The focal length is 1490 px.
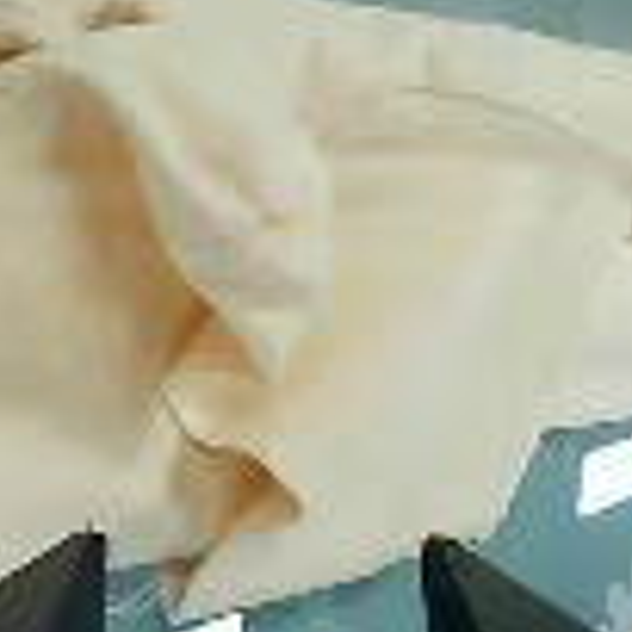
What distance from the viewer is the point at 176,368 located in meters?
0.35

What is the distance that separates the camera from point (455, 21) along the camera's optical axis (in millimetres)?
411

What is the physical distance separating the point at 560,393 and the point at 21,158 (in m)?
0.24

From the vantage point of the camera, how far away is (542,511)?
0.51m

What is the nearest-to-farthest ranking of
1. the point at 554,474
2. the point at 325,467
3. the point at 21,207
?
the point at 21,207
the point at 325,467
the point at 554,474

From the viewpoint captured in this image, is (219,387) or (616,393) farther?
(616,393)

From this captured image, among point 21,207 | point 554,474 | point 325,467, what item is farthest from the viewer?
point 554,474

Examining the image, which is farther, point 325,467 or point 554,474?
point 554,474

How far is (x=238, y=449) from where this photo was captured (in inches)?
13.87

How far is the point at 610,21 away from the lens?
476 mm

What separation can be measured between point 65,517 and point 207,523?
0.145 ft

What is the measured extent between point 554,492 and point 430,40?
18.6 cm

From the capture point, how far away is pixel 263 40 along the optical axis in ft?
1.14

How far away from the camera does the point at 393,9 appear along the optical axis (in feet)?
1.28

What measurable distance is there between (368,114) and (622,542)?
25.2 centimetres

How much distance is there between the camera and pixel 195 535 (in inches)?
14.28

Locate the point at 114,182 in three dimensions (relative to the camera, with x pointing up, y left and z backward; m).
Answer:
(0.029, 0.043, -0.321)

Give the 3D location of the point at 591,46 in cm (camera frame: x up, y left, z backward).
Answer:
(8.4, -8.6, -47.0)

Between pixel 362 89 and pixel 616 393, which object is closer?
pixel 362 89

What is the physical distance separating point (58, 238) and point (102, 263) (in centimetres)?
1.2

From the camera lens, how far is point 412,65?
0.39 metres

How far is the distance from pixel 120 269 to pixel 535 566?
0.24m

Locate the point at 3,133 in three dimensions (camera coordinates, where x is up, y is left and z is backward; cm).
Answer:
(3.7, 6.3, -29.8)
